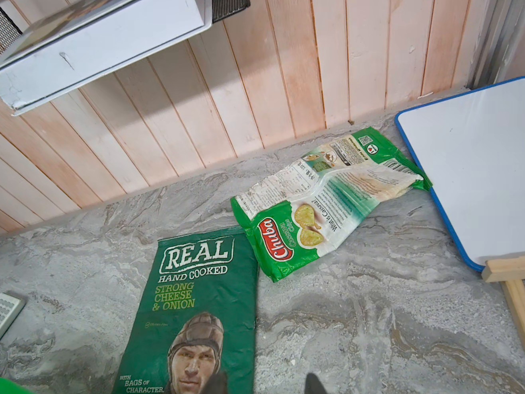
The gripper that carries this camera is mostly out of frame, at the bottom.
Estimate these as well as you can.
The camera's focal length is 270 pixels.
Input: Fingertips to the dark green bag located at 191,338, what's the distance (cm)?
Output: 29.7
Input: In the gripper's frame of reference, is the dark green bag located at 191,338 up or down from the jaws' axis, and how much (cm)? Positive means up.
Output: -19.1
